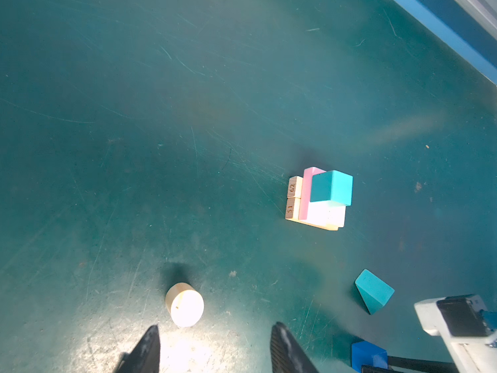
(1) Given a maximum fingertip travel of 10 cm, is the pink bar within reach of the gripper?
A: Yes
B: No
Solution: B
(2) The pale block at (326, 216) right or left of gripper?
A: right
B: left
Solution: A
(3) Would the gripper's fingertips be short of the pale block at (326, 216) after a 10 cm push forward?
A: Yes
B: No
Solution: A
